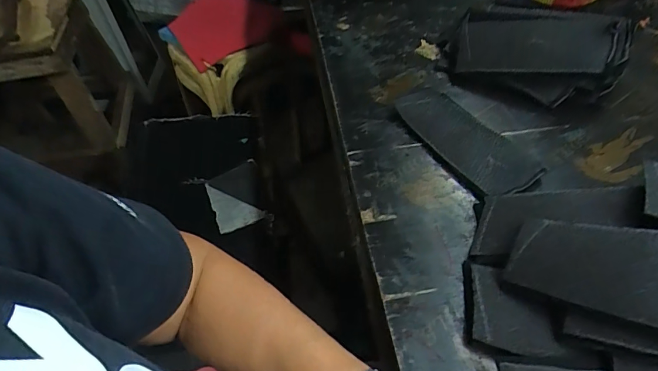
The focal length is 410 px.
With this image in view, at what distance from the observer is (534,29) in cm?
48.9

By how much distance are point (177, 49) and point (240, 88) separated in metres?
0.214

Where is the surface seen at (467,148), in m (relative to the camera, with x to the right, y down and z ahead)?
(0.153, -0.041, 0.452)

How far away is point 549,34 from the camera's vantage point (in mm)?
484

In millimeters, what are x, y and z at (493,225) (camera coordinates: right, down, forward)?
(154, 37, 382)

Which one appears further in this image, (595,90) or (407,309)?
(595,90)

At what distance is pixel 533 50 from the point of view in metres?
0.491

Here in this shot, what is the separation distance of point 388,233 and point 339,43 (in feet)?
1.114

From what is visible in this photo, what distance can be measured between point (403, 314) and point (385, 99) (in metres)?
0.281

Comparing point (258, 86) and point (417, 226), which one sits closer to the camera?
point (417, 226)

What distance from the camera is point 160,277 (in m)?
0.285

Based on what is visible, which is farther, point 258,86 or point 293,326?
point 258,86

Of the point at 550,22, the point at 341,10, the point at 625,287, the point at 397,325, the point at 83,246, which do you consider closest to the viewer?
the point at 83,246

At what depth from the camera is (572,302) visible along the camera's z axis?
0.303m

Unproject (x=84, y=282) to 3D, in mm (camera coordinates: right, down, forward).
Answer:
(-130, 52, 217)

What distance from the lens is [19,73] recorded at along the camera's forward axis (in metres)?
1.162

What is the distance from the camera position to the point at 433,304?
0.357 meters

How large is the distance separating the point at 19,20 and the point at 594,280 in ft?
5.564

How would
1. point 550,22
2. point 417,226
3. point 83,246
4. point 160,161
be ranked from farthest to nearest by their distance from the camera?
point 160,161
point 550,22
point 417,226
point 83,246

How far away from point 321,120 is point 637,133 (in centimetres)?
111.9

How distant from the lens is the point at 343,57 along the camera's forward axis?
58.3cm

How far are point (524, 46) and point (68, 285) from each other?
0.514 m

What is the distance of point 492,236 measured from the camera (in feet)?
1.228
